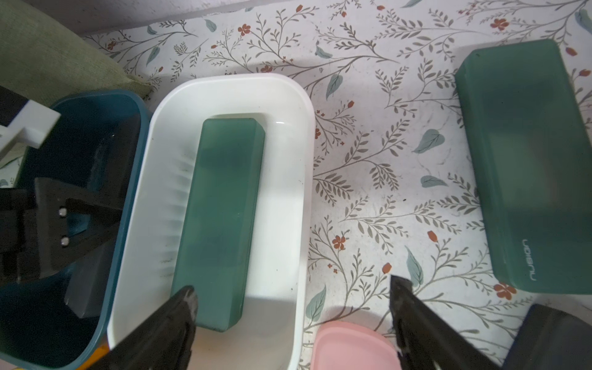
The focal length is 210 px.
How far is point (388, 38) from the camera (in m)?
0.245
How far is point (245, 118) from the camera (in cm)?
22.9
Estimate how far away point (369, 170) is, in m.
0.217
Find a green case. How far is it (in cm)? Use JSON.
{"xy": [224, 208], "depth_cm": 21.2}
